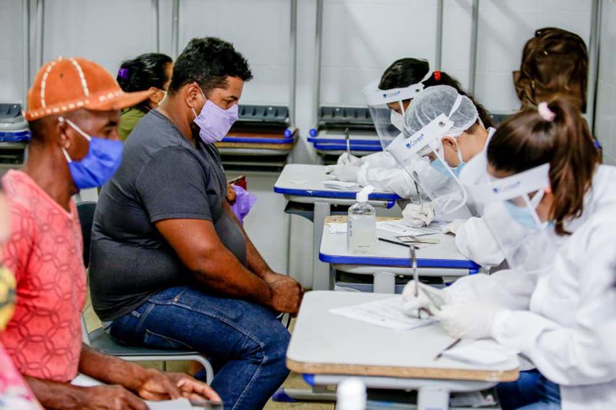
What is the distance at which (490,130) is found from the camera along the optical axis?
2.76 m

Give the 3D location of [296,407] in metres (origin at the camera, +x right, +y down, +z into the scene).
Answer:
(-0.04, 0.76, 3.11)

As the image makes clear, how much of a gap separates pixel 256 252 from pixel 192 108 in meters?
0.60

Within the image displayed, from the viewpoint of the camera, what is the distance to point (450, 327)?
174cm

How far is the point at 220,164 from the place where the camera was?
2.75m

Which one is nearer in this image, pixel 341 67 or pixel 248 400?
pixel 248 400

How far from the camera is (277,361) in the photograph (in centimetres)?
234

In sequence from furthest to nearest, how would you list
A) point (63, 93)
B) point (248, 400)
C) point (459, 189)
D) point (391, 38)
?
point (391, 38) → point (459, 189) → point (248, 400) → point (63, 93)

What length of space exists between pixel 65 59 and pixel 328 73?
3.12 metres

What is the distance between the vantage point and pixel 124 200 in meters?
2.31

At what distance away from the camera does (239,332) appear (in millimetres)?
2322

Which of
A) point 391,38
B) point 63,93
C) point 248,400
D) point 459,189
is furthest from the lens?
point 391,38

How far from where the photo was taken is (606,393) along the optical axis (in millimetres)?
1630

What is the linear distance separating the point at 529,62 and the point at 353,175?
4.40 ft

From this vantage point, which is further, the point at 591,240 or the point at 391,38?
the point at 391,38

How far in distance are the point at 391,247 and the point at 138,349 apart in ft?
2.71

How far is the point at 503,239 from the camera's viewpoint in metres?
1.85

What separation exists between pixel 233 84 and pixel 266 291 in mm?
671

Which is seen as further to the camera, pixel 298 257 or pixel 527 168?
pixel 298 257

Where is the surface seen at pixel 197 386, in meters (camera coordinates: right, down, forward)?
(-0.24, 0.40, 1.83)

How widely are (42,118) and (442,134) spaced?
152 centimetres

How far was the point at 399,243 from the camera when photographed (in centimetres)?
263

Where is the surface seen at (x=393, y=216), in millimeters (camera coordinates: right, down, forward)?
(463, 61, 4496)
